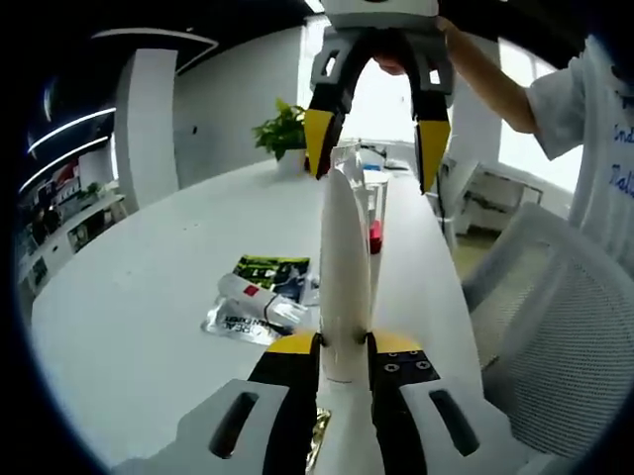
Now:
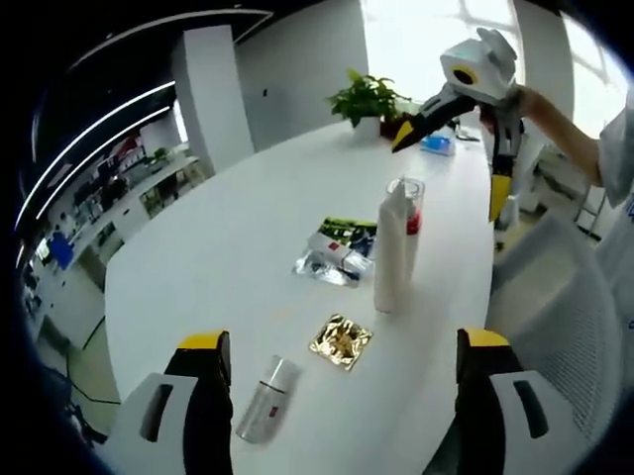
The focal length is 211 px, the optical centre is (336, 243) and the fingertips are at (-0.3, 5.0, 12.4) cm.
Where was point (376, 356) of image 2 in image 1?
[344, 447]
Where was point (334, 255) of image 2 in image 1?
[253, 303]
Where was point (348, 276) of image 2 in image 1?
[276, 332]
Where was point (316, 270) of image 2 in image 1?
[232, 326]
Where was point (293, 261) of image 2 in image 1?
[203, 314]
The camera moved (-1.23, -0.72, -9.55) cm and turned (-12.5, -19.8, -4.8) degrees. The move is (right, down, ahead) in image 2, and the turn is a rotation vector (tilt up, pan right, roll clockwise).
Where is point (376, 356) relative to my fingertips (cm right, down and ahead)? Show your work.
In image 1: (344, 447)
Lens distortion: too large to triangulate
Depth ≈ 23.1 cm
Right of the camera ≈ 5.0 cm
Down from the camera ≈ 14.0 cm
Offset = (right, down, depth) − fingertips = (5.0, 14.0, 23.1) − (-0.3, 5.0, 12.4) = (5.3, 9.0, 10.7) cm
Between the fingers? no
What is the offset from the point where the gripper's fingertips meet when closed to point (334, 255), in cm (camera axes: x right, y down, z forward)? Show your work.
In image 1: (253, 303)
Lens distortion: small
Without the rotation = (253, 303) rotated by (12.5, 19.8, 4.8) degrees = (329, 249)
Parallax in y = 249 − 255 = -6 px, too small to triangulate
Depth ≈ 33.2 cm
Right of the camera = (x − centre x) × depth / focal length = (334 − 336) × 33.2 / 211 = -0.3 cm
Down from the camera = (y − centre y) × depth / focal length = (255 − 243) × 33.2 / 211 = 1.9 cm
Offset = (right, down, depth) − fingertips = (-0.3, 1.9, 33.2) − (-0.3, 5.0, 12.4) = (0.0, -3.1, 20.8) cm
Between the fingers? no
